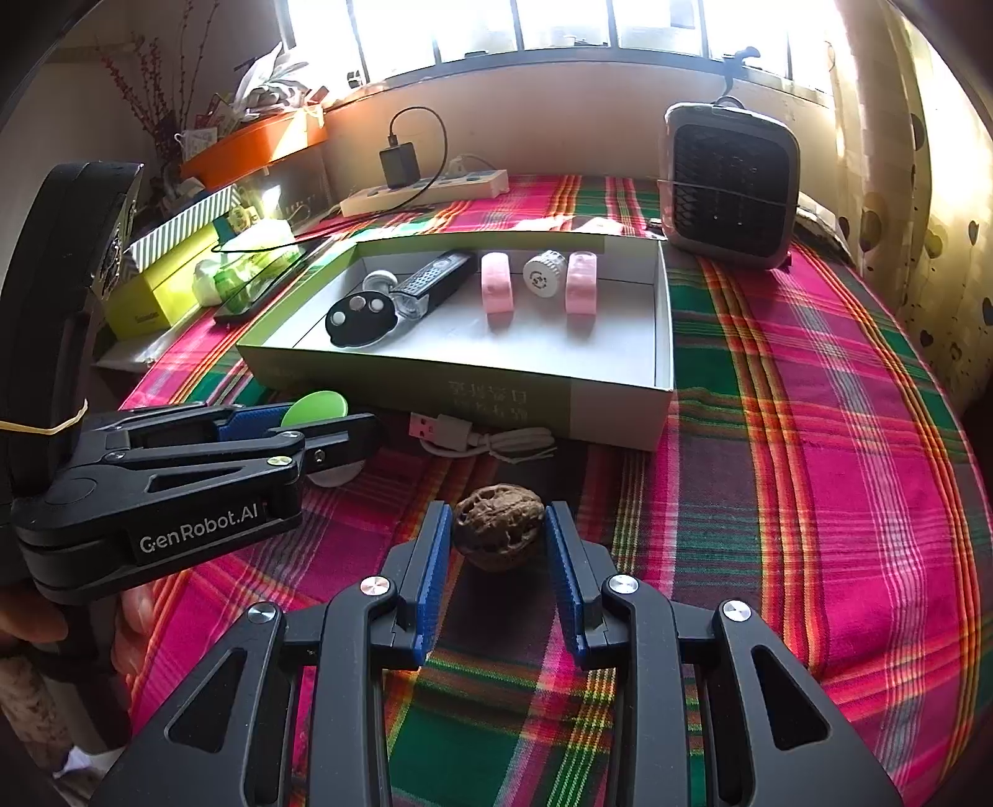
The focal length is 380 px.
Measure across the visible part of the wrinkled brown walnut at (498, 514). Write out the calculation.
Actual size ~ 2.9 cm
Edge pixels: (495, 571), (501, 483)
Size in the image = sqrt((501 - 495)**2 + (571 - 483)**2) = 88 px
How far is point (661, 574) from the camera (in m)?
0.116
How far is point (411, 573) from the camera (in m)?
0.084
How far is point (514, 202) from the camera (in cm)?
40.5
